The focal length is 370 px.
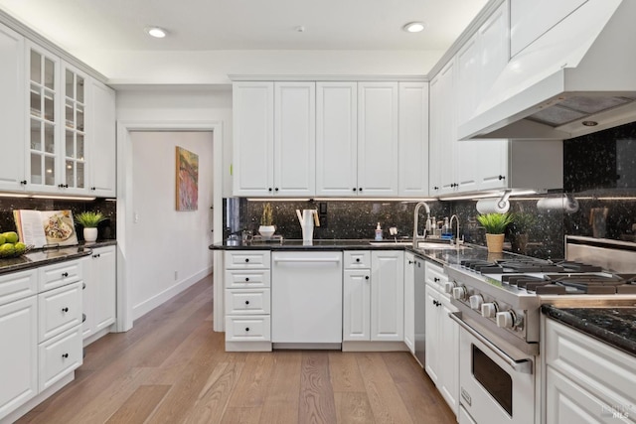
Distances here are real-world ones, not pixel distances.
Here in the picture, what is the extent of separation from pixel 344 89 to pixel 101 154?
246 centimetres

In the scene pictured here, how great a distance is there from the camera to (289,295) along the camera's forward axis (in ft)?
10.6

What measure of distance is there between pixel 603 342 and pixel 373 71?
3317 mm

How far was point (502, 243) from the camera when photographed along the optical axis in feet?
8.66

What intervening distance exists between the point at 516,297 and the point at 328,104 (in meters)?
2.64

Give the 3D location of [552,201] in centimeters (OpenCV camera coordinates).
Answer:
(141, -7, 221)

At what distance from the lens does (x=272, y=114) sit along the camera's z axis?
3.49 metres

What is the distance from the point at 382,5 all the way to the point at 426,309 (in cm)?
237

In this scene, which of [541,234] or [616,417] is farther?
[541,234]

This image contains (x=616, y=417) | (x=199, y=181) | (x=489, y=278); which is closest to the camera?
(x=616, y=417)

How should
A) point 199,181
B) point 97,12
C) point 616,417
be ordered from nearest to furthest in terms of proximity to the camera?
point 616,417 < point 97,12 < point 199,181

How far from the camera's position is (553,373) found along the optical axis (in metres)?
1.22

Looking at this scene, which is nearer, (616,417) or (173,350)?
(616,417)

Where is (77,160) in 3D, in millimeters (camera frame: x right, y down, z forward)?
(-2144, -460, 3262)

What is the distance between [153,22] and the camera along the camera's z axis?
317cm

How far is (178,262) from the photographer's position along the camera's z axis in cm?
552

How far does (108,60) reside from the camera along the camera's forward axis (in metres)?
3.76

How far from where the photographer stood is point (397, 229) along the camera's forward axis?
12.6ft

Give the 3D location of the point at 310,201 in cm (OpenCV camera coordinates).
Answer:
(-8, -11, 386)

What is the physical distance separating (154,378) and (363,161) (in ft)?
8.29

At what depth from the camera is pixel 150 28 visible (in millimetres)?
3266

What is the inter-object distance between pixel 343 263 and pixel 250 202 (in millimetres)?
1253

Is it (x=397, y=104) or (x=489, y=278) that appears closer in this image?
(x=489, y=278)
